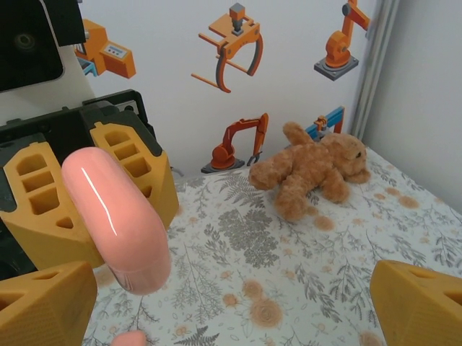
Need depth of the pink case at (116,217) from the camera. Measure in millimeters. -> It's about 90 mm away.
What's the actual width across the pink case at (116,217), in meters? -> It's about 0.022 m across.
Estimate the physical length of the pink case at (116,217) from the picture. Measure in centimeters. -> It measures roughly 6.1 cm.
